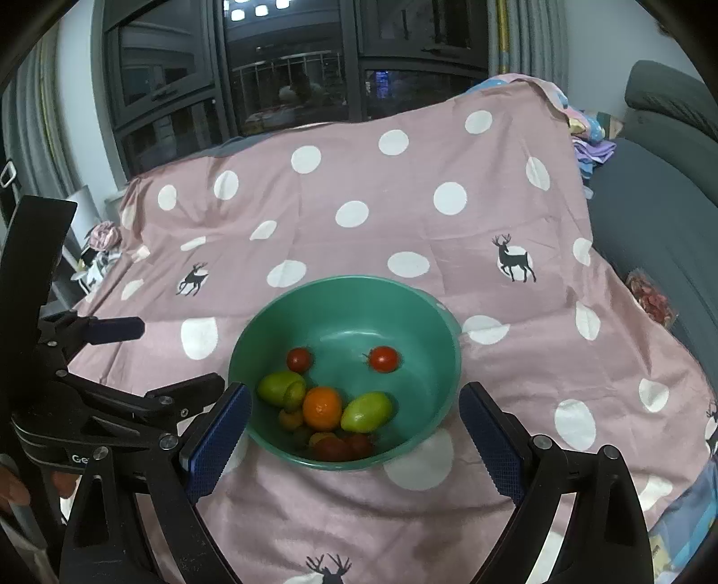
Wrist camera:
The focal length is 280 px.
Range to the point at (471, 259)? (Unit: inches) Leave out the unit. 17.8
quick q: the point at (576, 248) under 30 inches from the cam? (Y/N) Y.
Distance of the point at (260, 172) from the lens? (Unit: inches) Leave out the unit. 22.1
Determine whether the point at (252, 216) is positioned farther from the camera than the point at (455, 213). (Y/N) Y.
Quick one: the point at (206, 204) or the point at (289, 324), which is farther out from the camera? point at (206, 204)
